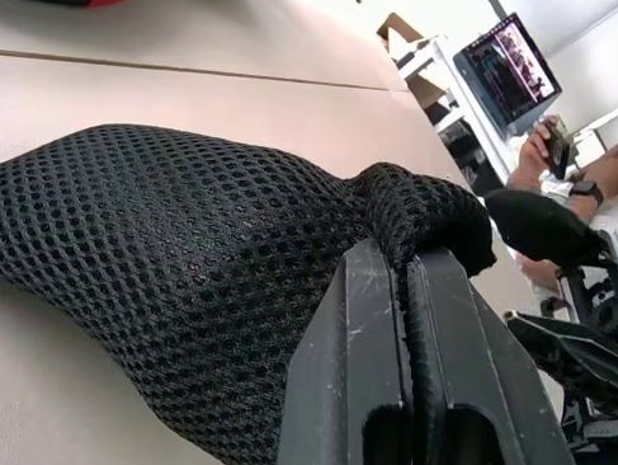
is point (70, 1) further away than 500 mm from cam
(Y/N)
N
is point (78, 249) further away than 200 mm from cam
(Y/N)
N
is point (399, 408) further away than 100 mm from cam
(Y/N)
N
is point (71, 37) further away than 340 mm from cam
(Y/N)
N
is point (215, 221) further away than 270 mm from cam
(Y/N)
N
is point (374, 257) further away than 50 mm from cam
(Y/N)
Y
